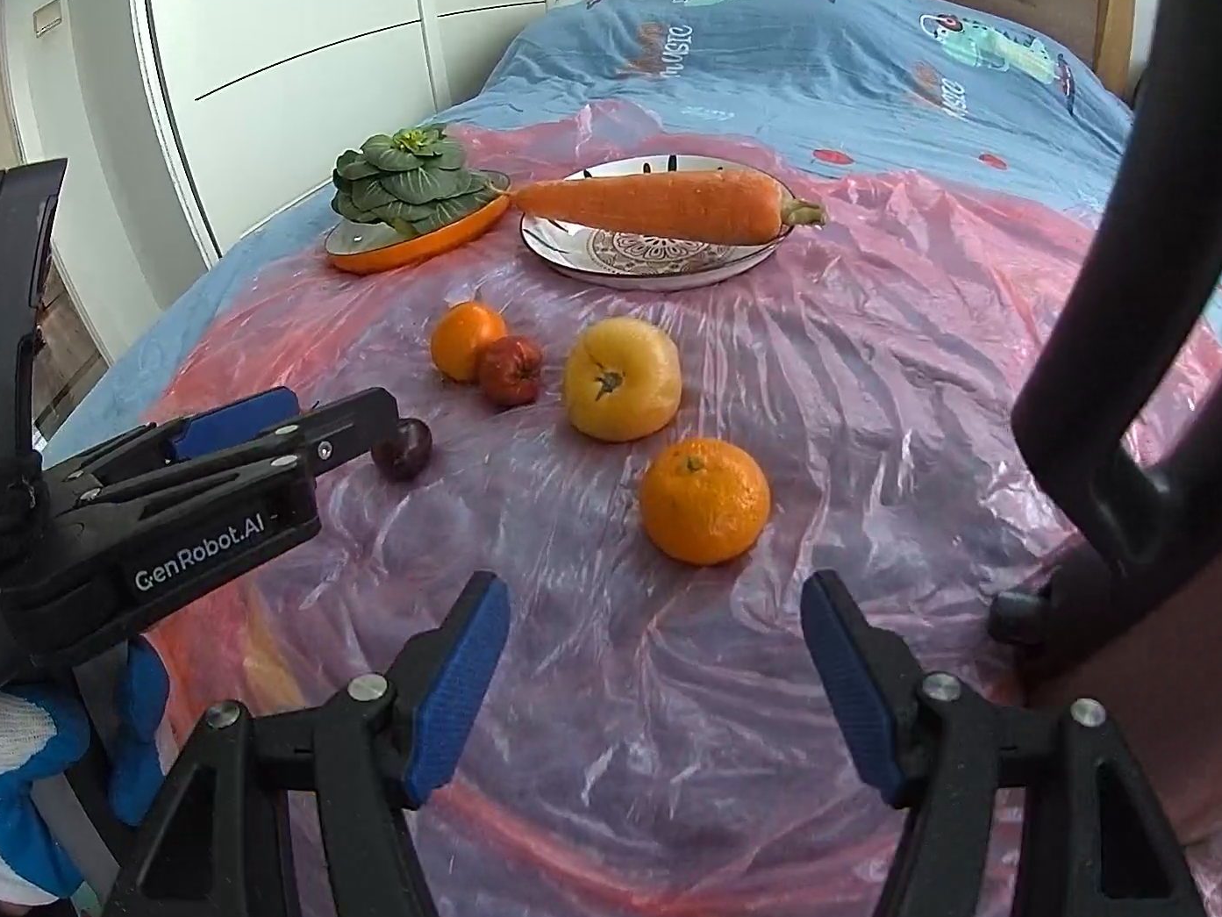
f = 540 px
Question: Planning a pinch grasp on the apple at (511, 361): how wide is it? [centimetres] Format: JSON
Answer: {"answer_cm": 3.0}

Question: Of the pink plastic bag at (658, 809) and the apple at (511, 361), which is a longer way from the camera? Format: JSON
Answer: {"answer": "apple"}

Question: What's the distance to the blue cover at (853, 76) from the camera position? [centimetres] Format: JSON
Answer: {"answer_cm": 73.1}

